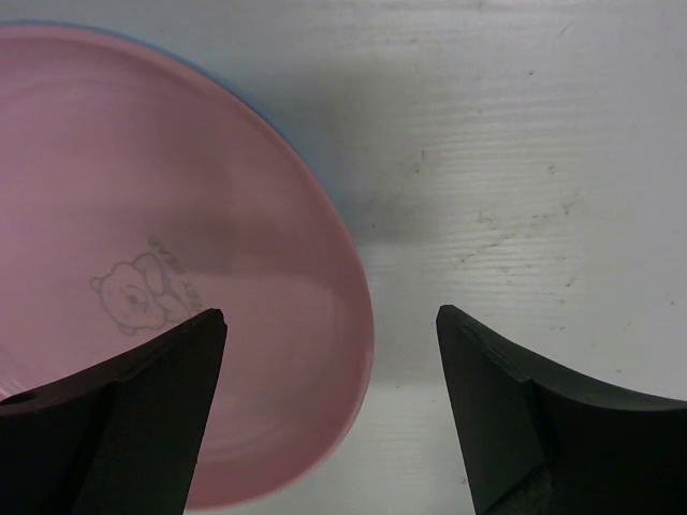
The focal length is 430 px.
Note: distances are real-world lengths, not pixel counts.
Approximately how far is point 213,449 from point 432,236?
0.145 metres

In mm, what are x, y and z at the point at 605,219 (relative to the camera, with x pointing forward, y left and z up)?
(168, -104, 16)

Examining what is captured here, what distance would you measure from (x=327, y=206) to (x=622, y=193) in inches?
4.50

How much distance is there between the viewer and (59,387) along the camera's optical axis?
0.081 m

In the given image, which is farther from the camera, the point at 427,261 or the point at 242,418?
the point at 242,418

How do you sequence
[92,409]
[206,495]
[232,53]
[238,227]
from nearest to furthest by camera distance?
[92,409]
[232,53]
[238,227]
[206,495]

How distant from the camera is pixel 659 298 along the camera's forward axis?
0.183 meters

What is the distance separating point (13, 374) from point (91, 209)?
10.8cm

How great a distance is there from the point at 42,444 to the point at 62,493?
1.1cm

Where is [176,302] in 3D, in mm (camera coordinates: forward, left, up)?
(190, 76, -19)

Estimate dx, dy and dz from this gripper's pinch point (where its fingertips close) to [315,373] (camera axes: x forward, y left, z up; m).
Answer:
(0.040, 0.008, -0.031)

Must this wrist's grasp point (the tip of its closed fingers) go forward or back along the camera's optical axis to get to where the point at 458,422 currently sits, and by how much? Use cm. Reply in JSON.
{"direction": "back", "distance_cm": 2.6}

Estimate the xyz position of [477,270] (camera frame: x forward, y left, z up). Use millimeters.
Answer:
(180, -56, -4)

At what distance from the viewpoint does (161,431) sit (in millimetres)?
98

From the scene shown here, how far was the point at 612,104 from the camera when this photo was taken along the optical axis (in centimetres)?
15.0

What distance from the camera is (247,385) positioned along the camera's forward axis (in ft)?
0.656

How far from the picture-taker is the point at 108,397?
77 millimetres

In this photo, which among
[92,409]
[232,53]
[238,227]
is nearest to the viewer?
[92,409]

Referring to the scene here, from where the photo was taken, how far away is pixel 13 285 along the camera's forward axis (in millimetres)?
189

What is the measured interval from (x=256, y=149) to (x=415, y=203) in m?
0.064

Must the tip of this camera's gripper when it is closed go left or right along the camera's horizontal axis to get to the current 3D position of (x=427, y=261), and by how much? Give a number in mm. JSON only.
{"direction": "right", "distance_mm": 40}

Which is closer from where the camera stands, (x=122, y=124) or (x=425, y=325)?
(x=122, y=124)

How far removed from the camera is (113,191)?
16.8 centimetres

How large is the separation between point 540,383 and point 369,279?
0.109 meters

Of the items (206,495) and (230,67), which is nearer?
(230,67)

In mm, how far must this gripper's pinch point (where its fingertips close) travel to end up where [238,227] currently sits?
53

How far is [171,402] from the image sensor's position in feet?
0.337
